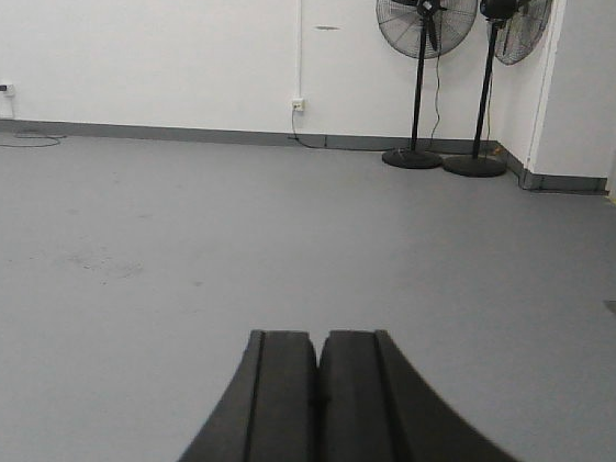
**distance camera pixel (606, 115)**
Pixel (606, 115) sits about 2.862 m away.

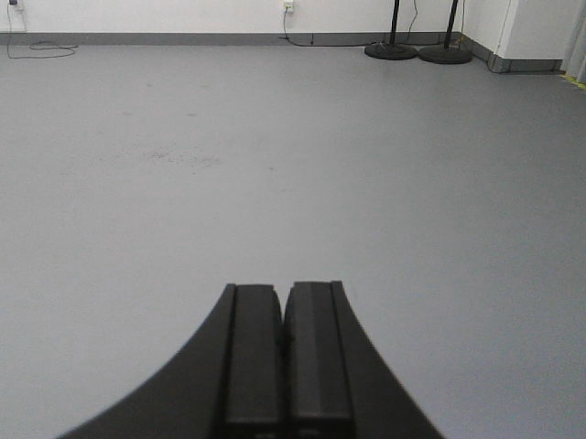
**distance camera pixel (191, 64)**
Pixel (191, 64) sits about 3.135 m away.

